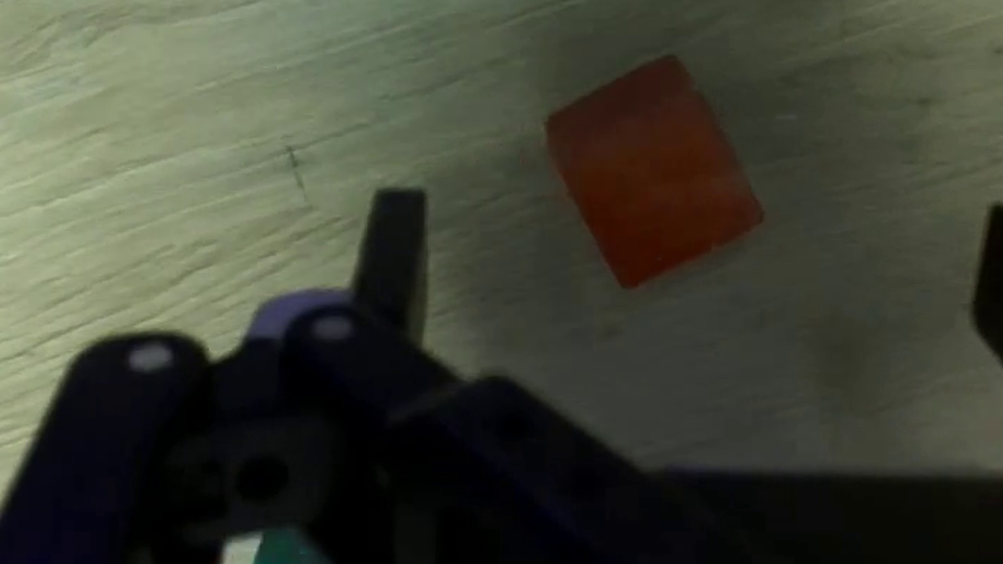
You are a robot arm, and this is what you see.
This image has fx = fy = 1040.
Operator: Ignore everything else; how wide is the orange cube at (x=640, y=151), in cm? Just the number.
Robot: 3.7
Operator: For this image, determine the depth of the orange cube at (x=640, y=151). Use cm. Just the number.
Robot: 23.7
